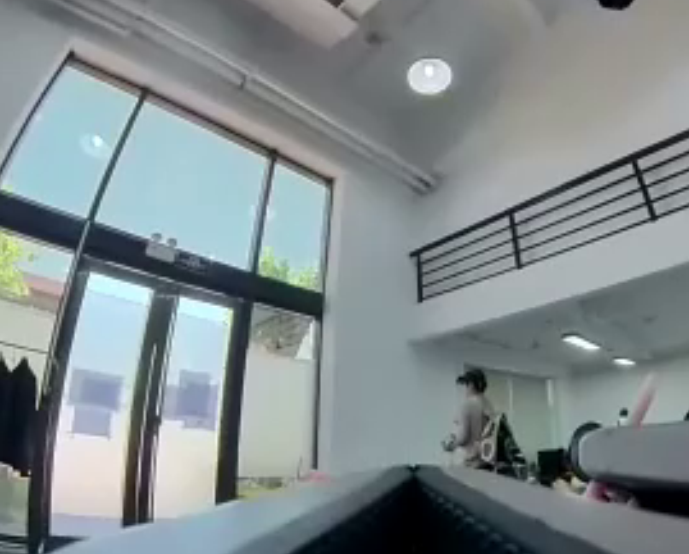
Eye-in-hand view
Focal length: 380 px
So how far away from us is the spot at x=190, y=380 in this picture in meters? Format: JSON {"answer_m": 3.52}
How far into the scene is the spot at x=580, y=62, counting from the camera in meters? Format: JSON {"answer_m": 3.96}
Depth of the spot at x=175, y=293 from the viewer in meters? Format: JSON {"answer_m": 3.65}
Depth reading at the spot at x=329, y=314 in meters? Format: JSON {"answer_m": 4.47}
